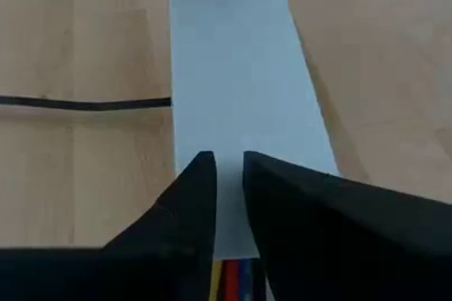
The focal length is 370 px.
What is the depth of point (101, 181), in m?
0.147
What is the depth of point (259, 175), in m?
0.083
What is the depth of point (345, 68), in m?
0.181
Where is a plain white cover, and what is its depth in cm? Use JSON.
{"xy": [245, 102], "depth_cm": 12.3}
